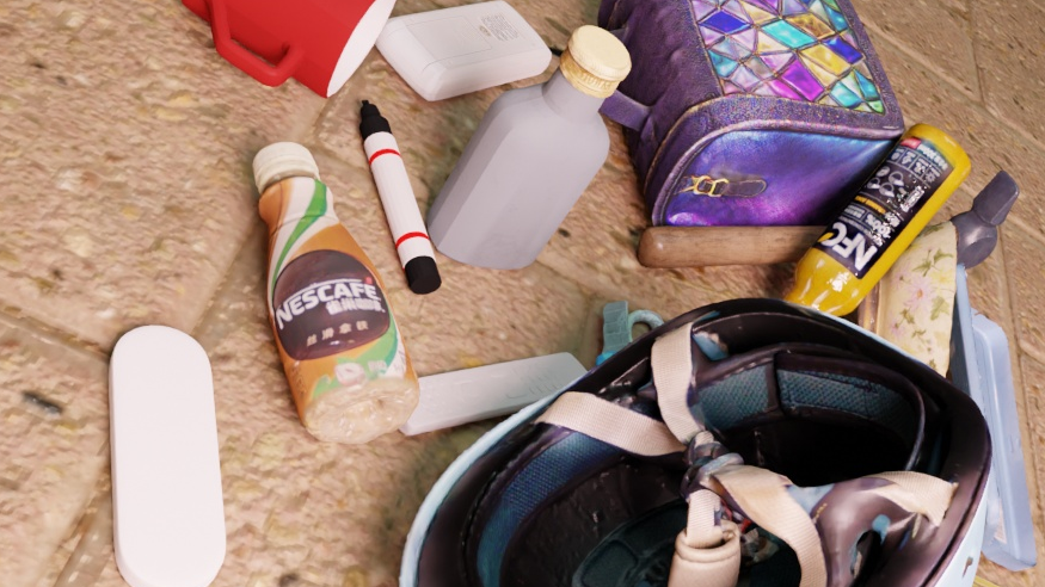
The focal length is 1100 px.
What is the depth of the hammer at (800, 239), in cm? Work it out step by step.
Edges: (637, 260), (1015, 200)
True size parallel to the image plane: about 28.7 cm
Size in the image = sqrt((1015 - 637)^2 + (260 - 200)^2) = 383 px
Distance = focal length * true size / size in the image = 1100 * 28.7 / 383 = 82.4 cm
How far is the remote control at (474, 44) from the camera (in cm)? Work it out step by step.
Edges: (387, 62), (540, 36)
True size parallel to the image plane: about 10.8 cm
Size in the image = sqrt((540 - 387)^2 + (62 - 36)^2) = 155 px
Distance = focal length * true size / size in the image = 1100 * 10.8 / 155 = 76.6 cm
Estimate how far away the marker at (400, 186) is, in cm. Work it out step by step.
Edges: (362, 101), (429, 293)
True size parallel to the image plane: about 12.2 cm
Size in the image = sqrt((429 - 362)^2 + (293 - 101)^2) = 203 px
Distance = focal length * true size / size in the image = 1100 * 12.2 / 203 = 66.1 cm
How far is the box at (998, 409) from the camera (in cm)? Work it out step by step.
Edges: (964, 269), (1006, 568)
True size parallel to the image plane: about 22.0 cm
Size in the image = sqrt((1006 - 964)^2 + (568 - 269)^2) = 302 px
Distance = focal length * true size / size in the image = 1100 * 22.0 / 302 = 80.1 cm
